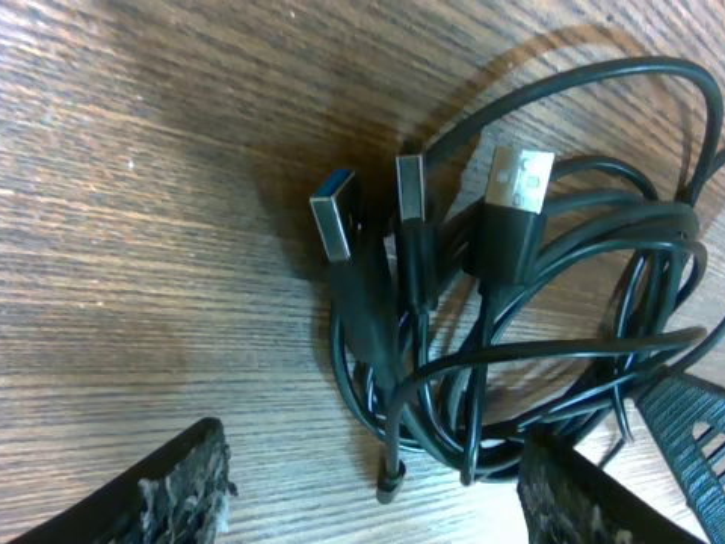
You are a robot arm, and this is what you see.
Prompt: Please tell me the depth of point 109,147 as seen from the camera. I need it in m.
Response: I'd say 0.075 m.

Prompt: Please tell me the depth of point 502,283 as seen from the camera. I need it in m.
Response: I'd say 0.106 m.

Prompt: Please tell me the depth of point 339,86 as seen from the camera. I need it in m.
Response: I'd say 0.086 m.

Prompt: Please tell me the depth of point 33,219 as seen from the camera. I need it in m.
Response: I'd say 0.075 m.

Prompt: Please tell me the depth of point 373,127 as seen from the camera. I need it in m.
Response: I'd say 0.093 m.

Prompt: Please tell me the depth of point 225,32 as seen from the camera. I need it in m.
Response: I'd say 0.074 m.

